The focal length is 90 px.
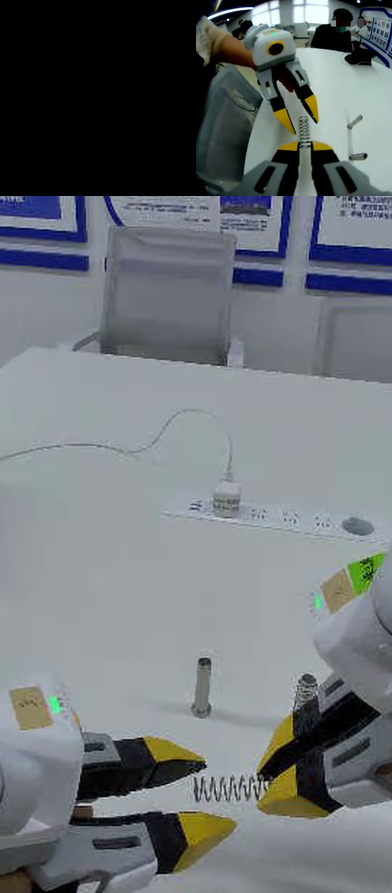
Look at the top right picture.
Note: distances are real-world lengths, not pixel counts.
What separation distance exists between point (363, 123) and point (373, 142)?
0.220 feet

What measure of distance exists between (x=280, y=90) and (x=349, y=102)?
8.90 inches

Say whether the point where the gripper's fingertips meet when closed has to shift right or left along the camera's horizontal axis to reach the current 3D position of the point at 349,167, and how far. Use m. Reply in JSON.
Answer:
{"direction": "right", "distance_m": 0.019}

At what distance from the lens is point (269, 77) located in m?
0.14

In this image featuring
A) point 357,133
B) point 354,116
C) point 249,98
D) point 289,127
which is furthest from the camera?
point 249,98

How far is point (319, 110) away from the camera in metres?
0.22

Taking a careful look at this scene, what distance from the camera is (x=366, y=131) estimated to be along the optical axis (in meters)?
0.16

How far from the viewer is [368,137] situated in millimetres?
145

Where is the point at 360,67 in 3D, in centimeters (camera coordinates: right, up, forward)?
(36.6, 17.6, 35.2)

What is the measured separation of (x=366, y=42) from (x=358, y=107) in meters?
3.93

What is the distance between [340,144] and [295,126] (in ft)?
0.38

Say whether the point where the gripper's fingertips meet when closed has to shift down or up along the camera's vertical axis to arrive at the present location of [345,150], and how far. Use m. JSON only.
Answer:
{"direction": "down", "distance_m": 0.055}

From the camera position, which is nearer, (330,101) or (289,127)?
(289,127)

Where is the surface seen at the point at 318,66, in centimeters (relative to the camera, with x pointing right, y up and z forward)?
(11.0, 15.0, 36.5)

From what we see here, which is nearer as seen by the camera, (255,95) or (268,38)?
(268,38)

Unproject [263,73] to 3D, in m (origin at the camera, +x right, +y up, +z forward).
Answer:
(-0.054, 0.043, 0.143)

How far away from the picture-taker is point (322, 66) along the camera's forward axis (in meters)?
0.36

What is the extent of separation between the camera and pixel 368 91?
0.24m

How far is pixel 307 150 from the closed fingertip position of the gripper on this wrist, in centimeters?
6.3

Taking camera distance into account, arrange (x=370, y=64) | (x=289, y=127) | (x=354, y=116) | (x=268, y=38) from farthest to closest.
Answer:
(x=370, y=64) → (x=354, y=116) → (x=289, y=127) → (x=268, y=38)

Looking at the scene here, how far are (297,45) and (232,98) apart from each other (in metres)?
3.42

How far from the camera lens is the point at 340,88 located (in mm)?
264

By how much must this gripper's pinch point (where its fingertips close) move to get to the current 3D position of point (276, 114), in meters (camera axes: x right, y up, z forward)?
(-0.049, 0.040, 0.013)

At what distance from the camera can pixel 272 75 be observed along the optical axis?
0.474 feet

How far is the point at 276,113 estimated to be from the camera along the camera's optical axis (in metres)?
0.14

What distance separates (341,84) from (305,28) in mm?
4535

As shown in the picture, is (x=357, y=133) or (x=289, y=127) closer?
(x=289, y=127)
